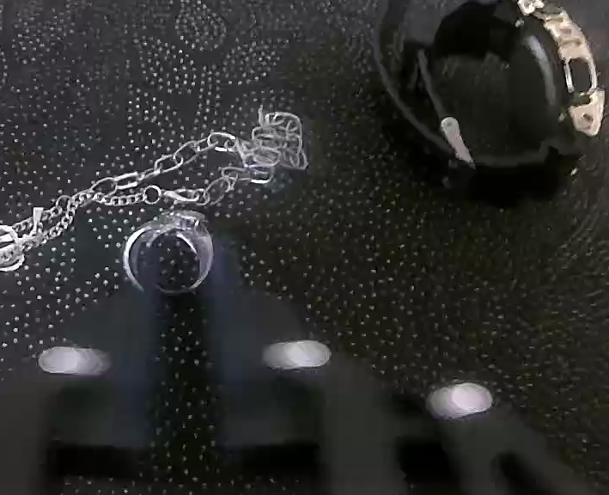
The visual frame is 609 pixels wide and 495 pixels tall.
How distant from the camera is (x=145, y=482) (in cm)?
10.9

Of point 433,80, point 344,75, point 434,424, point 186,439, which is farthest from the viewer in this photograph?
point 344,75

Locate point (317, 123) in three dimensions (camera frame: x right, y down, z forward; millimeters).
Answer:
(4, -38, 159)

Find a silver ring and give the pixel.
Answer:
[168,259]

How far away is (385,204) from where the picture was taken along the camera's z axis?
0.151 metres

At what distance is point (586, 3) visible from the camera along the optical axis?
223 millimetres

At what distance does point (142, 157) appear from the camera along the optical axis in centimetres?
14.3

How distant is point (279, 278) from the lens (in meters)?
0.136

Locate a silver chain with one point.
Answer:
(83, 199)

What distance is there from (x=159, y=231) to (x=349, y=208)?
0.053m

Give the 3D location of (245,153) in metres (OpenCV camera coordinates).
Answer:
(-0.017, -0.027, 0.150)

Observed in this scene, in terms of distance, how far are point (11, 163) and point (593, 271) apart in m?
0.184

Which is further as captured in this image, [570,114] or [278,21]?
[278,21]

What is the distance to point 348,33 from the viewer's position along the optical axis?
0.589 feet

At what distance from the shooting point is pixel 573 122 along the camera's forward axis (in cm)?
13.1

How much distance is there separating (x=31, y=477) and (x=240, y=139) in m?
0.114

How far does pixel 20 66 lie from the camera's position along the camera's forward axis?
0.490ft

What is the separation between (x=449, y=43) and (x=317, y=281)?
0.085 meters

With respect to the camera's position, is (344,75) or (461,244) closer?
(461,244)
